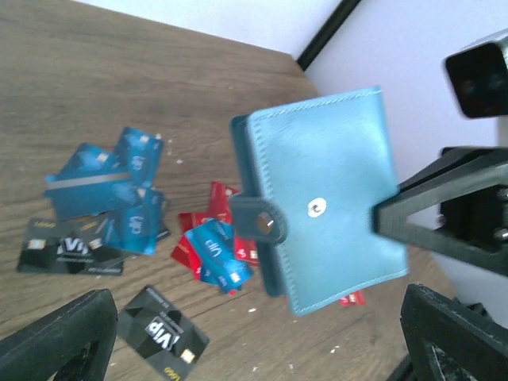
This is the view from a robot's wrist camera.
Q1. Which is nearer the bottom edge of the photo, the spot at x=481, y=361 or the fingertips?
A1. The spot at x=481, y=361 is nearer the bottom of the photo than the fingertips.

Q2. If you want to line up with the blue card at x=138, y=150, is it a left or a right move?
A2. Looks like left.

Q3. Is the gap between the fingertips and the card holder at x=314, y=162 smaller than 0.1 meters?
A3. yes

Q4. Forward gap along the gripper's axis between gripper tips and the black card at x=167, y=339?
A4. I'd say 13.6 centimeters.

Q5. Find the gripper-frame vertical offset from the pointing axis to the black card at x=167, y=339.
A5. Move 17.7 centimeters down.

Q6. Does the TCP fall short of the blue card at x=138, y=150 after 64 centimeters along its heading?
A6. no

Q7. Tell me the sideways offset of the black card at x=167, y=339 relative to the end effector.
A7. Should be 8.6 centimeters left.

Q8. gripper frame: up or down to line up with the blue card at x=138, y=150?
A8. Shift down.

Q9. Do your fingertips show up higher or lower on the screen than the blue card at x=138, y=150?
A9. In the 2D image, the fingertips appear lower than the blue card at x=138, y=150.

